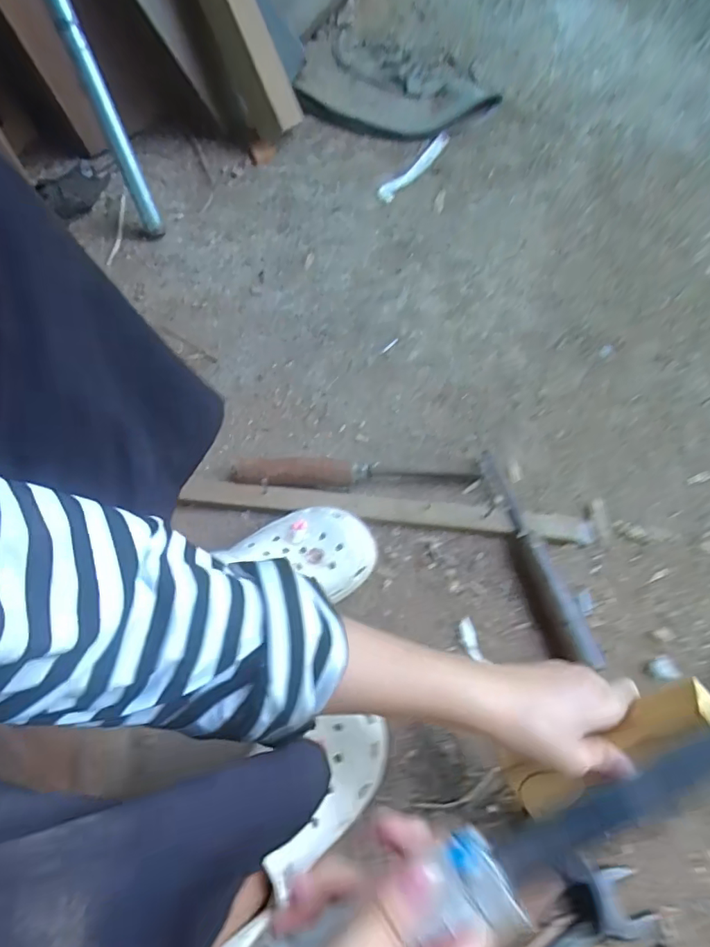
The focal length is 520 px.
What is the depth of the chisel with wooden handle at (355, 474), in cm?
56.8
